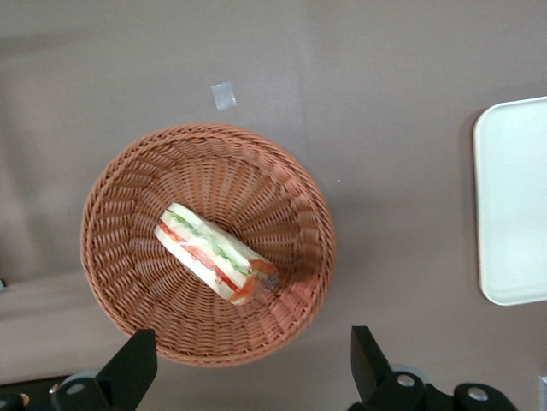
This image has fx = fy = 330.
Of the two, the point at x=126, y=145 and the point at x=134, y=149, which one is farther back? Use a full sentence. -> Seen from the camera, of the point at x=126, y=145 and the point at x=134, y=149 the further one is the point at x=126, y=145.
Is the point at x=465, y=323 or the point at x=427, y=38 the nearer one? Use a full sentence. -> Out of the point at x=465, y=323 and the point at x=427, y=38, closest to the camera is the point at x=427, y=38.
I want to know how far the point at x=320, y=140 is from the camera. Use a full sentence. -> Judging by eye, the point at x=320, y=140 is 42.2 centimeters from the camera.
